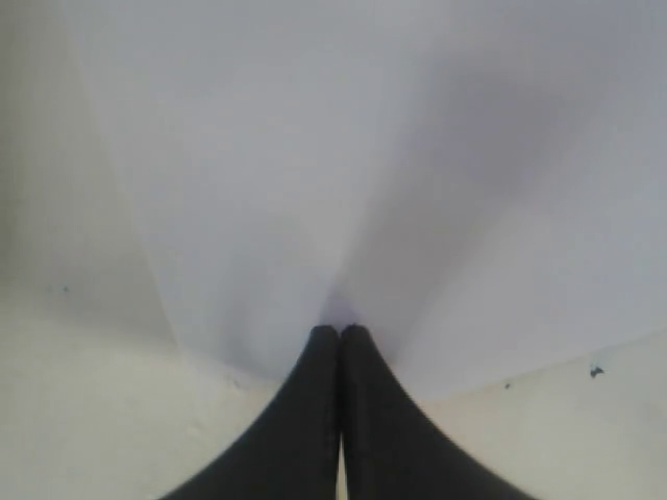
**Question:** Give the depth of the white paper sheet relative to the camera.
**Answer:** 4.8 in.

